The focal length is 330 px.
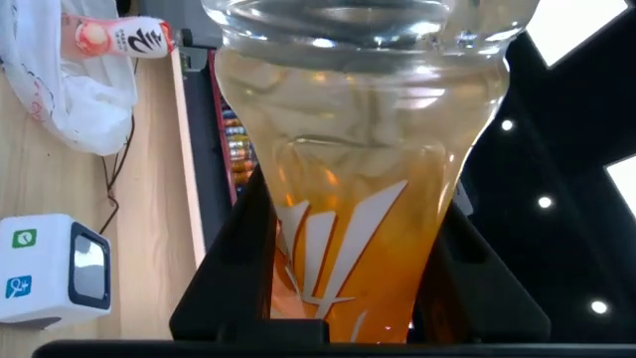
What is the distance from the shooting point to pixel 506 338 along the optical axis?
2.50 inches

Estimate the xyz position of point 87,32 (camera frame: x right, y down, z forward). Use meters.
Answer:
(-0.346, -0.222, 0.492)

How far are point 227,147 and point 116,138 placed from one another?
5.675 feet

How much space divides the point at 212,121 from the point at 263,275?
8.069 ft

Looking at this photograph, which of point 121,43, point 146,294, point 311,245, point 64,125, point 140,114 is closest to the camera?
point 311,245

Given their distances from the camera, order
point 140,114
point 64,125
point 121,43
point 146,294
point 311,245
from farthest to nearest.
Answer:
1. point 140,114
2. point 146,294
3. point 121,43
4. point 64,125
5. point 311,245

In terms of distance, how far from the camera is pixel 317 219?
8.3 centimetres

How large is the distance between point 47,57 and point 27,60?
0.02 m

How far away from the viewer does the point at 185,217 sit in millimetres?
744

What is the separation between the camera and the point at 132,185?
74.1cm

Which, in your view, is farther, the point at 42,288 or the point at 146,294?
the point at 146,294

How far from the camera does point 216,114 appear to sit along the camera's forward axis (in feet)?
7.75

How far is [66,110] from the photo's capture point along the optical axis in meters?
0.38

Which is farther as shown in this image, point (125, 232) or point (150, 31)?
point (125, 232)

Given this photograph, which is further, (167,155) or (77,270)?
(167,155)

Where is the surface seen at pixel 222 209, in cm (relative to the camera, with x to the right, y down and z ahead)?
(-62.9, 21.4, 220.3)

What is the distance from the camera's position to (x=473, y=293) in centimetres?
7.0

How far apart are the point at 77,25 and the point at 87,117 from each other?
0.572 feet

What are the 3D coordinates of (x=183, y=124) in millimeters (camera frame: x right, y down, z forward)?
(-292, -117, 720)

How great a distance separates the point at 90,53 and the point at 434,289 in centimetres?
61.1

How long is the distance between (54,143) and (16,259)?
226mm

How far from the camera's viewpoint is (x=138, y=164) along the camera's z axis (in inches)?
30.01

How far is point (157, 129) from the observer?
808mm
